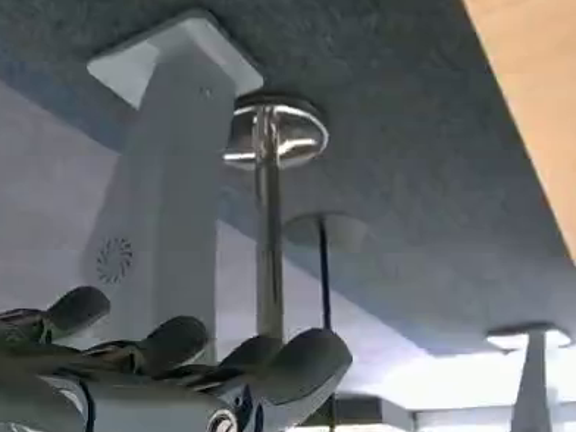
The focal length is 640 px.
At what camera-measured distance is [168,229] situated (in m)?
1.22

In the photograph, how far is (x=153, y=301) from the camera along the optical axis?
3.667 ft

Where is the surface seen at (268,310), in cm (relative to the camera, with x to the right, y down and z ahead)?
(-5.5, 23.1, 158.3)

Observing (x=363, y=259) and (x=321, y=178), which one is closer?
(x=321, y=178)

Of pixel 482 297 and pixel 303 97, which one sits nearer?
pixel 303 97

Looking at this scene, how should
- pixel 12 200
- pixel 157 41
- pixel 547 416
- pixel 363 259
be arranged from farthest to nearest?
pixel 547 416
pixel 363 259
pixel 12 200
pixel 157 41

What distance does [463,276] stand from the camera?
3.09m

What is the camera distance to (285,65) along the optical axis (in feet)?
5.17

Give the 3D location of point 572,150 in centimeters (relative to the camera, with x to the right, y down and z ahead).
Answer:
(16.2, -3.9, 41.0)

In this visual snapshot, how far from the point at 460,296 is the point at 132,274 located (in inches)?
98.31

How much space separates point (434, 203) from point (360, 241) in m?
0.38

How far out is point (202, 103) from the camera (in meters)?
1.46

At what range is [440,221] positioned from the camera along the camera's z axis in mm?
2496

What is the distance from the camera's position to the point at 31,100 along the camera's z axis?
5.320 ft

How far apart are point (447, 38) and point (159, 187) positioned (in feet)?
2.49

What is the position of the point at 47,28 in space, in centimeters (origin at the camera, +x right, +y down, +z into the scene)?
(-54.6, -43.0, 137.0)

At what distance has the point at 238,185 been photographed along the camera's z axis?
2207 millimetres

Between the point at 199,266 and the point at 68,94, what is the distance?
673mm

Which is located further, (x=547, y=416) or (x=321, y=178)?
(x=547, y=416)

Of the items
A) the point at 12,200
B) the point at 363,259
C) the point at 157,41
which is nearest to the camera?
the point at 157,41

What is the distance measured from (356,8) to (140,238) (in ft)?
2.24

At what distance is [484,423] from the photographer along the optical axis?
250.59 inches

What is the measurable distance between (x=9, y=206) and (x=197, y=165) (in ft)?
3.65
